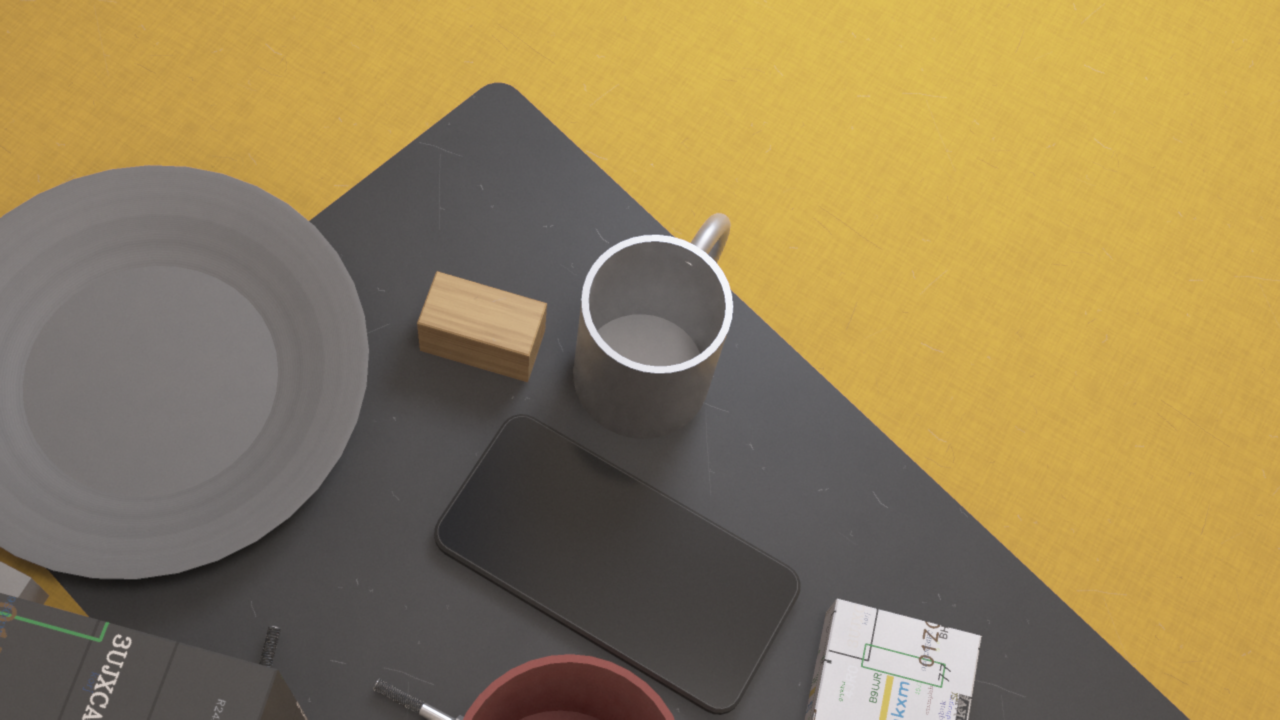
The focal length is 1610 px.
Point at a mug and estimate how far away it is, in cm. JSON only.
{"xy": [653, 325], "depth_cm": 79.2}
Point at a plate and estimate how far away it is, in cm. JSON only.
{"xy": [167, 370], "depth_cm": 76.2}
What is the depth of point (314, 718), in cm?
70.9
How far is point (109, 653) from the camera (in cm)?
53.6
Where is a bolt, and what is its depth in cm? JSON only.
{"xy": [411, 702], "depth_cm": 70.9}
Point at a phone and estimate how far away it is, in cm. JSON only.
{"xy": [619, 563], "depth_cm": 73.9}
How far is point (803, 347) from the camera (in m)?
0.798
